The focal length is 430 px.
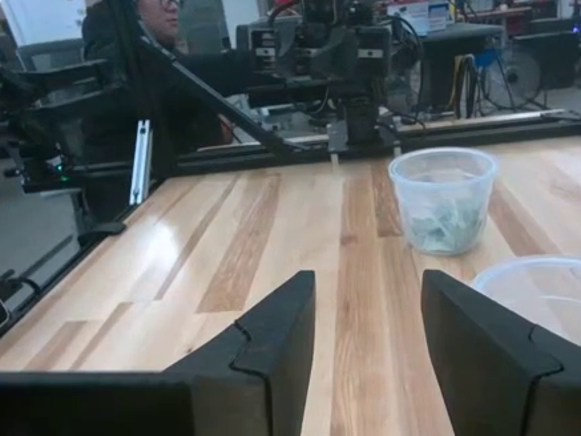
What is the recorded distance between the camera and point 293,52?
550 mm

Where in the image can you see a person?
(160, 11)

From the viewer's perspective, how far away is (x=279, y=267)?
46.2 cm

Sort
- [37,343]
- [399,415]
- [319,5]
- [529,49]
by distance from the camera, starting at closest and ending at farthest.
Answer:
[399,415] < [37,343] < [319,5] < [529,49]

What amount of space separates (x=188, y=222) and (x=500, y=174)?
44.4cm

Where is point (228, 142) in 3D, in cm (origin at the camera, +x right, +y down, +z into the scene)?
(-12.1, -14.8, 86.4)

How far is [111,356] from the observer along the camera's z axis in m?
0.381

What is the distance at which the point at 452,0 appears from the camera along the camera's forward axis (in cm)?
136.8

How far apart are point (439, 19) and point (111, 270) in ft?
4.081

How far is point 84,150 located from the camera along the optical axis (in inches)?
32.99

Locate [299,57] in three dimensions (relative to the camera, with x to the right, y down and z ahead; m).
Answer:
(0.013, -0.205, 0.552)

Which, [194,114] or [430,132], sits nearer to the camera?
[430,132]

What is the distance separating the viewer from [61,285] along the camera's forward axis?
1.676 ft

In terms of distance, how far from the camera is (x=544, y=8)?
143.08 inches

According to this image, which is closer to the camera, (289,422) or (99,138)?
(289,422)

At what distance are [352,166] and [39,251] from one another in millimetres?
2623

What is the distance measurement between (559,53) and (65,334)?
4261 millimetres

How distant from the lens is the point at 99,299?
467 millimetres
